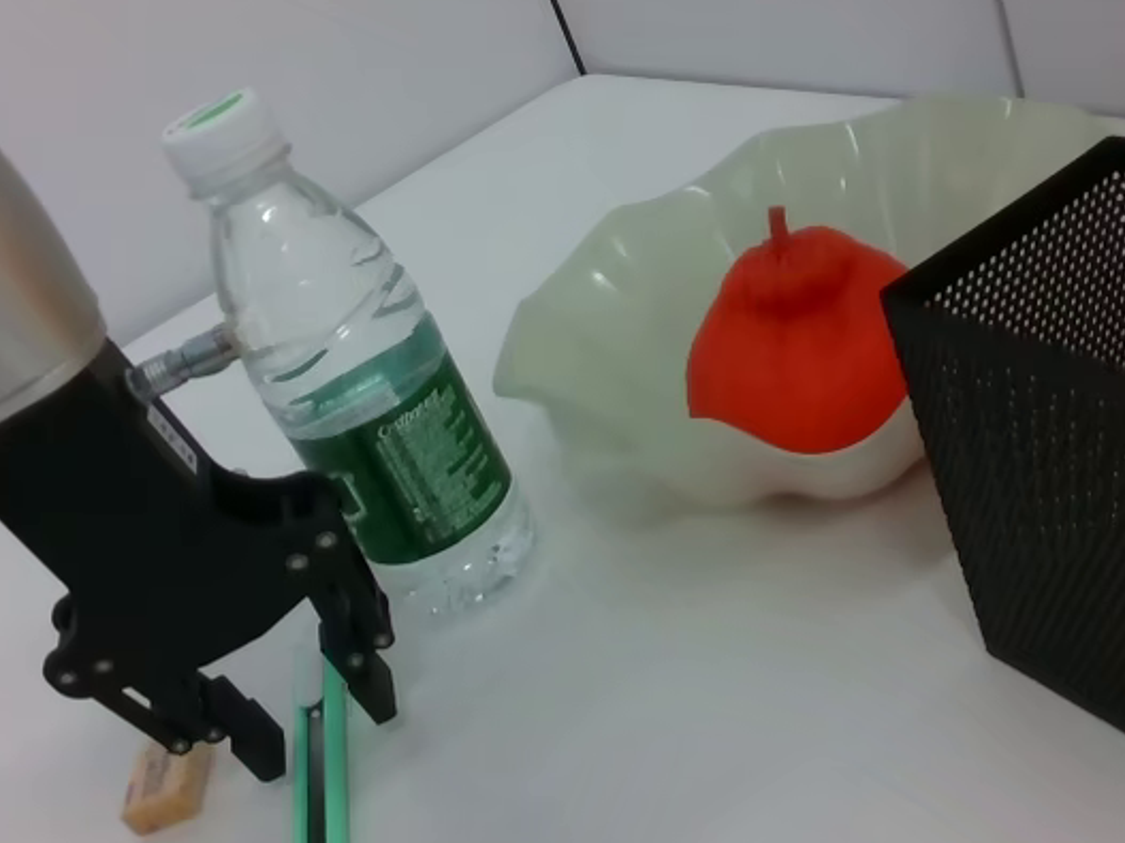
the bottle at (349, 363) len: 17.7 cm
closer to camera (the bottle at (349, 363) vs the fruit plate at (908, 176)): The bottle
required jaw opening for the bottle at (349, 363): 5.7 cm
